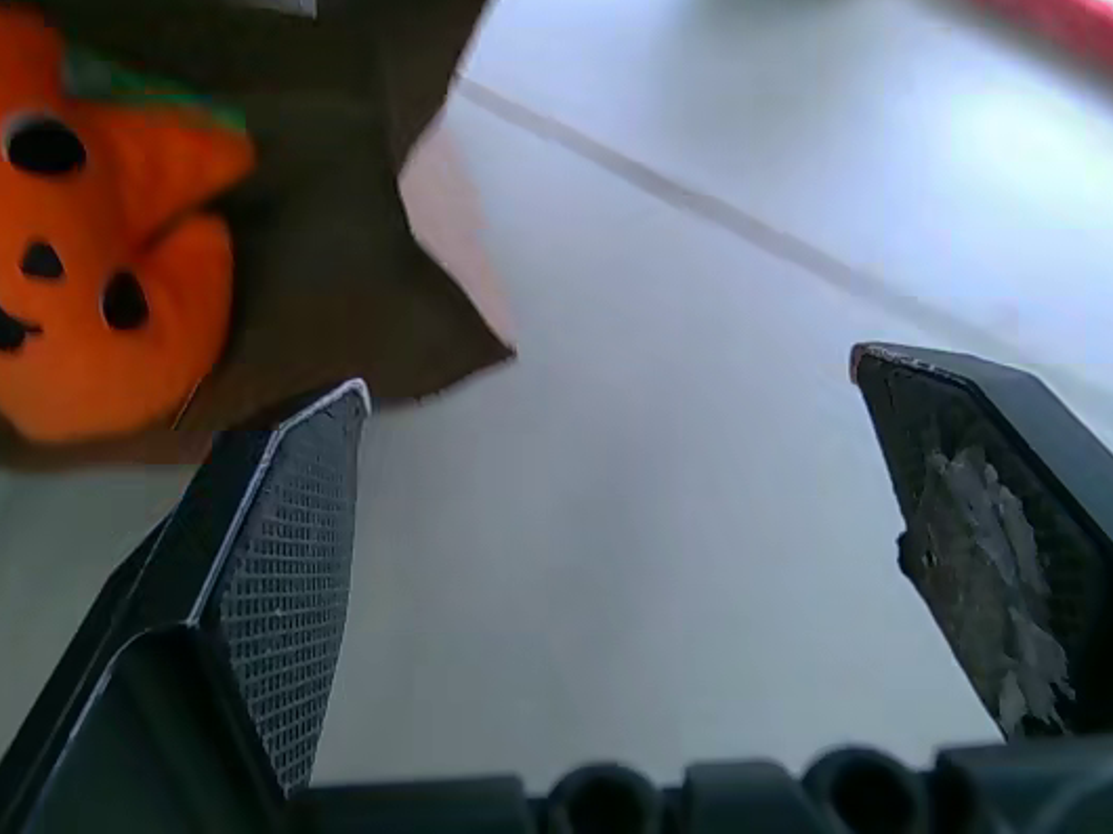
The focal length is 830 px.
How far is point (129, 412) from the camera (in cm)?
19.0
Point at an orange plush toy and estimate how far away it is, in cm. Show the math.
Location: (51, 261)
Endpoints: (64, 43), (64, 440)
Size in the image = 440 − 43 = 397 px
Physical size ≈ 8.7 cm
Depth = focal length × physical size ÷ size in the image = 830 × 8.7 ÷ 397 = 18.2 cm
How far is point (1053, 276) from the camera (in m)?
0.29
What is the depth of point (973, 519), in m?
0.08
